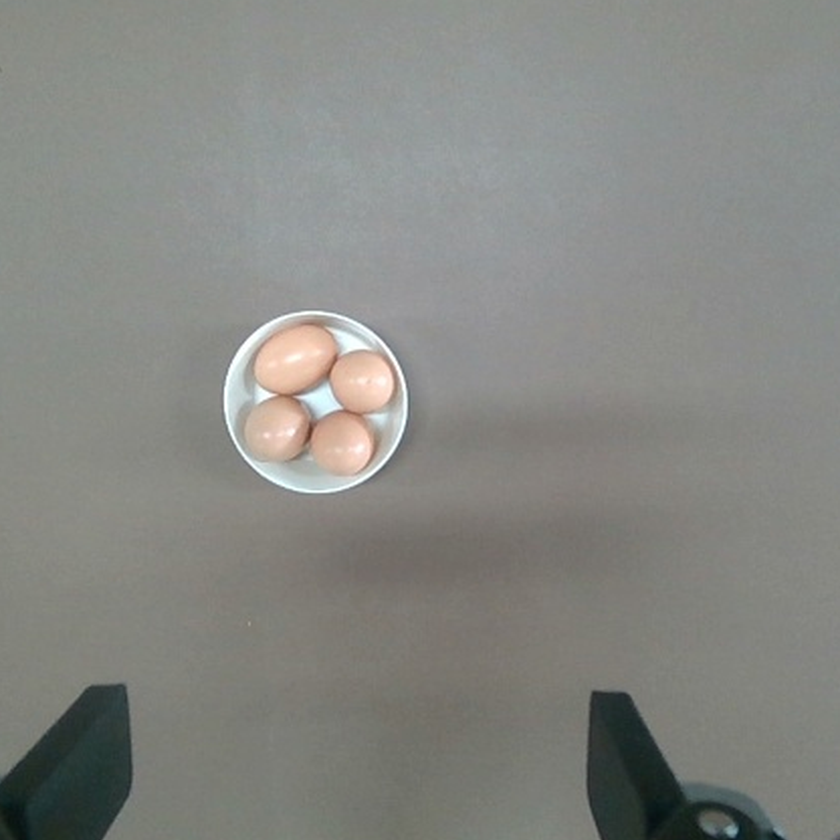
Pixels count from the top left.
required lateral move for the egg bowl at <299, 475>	Left
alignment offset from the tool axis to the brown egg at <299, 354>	63 mm left; 64 mm up
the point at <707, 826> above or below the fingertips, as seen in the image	Below
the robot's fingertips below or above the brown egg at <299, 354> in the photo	Below
